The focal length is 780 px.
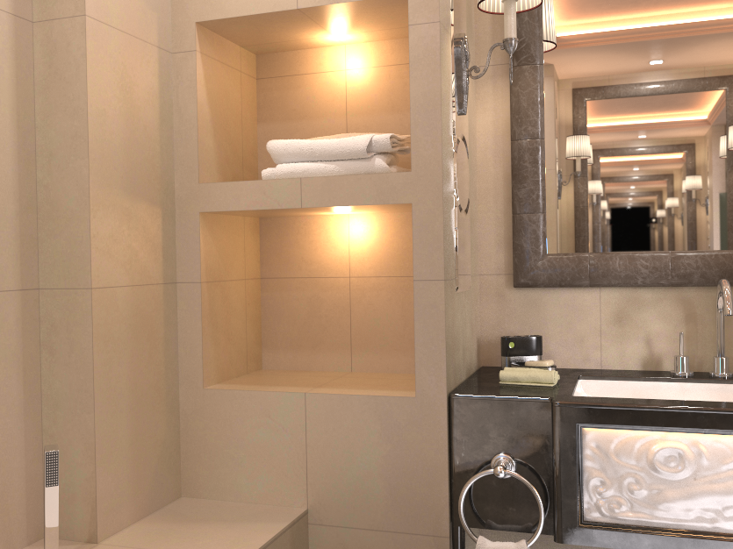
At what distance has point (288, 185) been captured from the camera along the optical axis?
205cm

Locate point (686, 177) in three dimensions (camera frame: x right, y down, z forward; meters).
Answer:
(0.90, -0.27, 2.20)

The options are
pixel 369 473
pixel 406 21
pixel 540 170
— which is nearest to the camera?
pixel 369 473

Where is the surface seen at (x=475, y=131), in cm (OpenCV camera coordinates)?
(33, -44, 238)

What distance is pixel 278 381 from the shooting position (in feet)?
7.41

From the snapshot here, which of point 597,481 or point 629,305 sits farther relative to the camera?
point 629,305

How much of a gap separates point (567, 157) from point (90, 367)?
4.73 feet

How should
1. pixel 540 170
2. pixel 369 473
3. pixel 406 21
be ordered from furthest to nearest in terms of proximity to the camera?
pixel 540 170 > pixel 406 21 > pixel 369 473

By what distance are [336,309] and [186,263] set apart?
506 mm

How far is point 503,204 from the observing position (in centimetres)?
237

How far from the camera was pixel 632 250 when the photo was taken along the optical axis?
7.37 ft

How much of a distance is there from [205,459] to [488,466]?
781 millimetres

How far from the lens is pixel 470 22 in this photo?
2.31m

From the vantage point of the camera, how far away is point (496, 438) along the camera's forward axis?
190 centimetres

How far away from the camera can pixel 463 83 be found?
2.12 m

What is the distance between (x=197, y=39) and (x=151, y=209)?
0.49 metres

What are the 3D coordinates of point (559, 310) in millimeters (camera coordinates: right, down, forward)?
(576, 108, 2332)

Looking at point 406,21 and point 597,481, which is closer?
point 597,481

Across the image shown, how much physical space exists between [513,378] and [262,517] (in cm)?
74

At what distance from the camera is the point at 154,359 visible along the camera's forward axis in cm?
206

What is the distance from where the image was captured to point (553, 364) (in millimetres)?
2151

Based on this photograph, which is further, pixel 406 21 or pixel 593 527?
pixel 406 21

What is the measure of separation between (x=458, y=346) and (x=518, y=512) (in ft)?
1.46
